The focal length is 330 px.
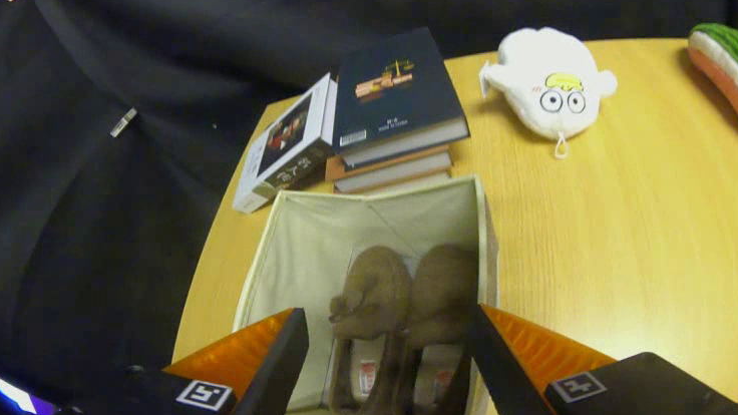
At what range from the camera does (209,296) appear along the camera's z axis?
58.9 centimetres

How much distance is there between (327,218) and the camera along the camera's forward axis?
34.4 cm

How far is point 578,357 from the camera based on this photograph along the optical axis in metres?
0.09

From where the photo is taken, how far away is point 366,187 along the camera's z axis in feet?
1.50

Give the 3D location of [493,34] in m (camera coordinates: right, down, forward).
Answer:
(0.280, -0.446, 0.610)

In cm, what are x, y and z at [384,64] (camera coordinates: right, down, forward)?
(2.2, -25.9, 47.7)

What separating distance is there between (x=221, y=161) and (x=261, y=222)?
0.56 metres

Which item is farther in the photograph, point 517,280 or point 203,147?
point 203,147

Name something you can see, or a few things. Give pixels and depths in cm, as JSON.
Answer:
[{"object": "table", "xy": [641, 231], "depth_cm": 29.4}, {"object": "boxed book", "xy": [287, 142], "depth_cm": 53.8}, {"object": "white plush toy", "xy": [550, 90], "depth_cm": 34.9}, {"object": "open cream fabric storage box", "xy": [300, 251], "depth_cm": 34.9}]

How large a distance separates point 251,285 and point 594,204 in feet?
1.31

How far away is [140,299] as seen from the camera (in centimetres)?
78.1

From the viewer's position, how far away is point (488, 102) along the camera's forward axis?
49.7 centimetres

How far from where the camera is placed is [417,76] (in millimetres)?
421

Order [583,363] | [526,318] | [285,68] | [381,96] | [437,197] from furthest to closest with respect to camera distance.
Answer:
1. [285,68]
2. [381,96]
3. [526,318]
4. [437,197]
5. [583,363]

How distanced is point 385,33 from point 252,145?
1.402 feet

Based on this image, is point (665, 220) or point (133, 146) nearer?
point (665, 220)

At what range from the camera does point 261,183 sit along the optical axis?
558 mm

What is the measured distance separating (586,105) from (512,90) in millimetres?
105
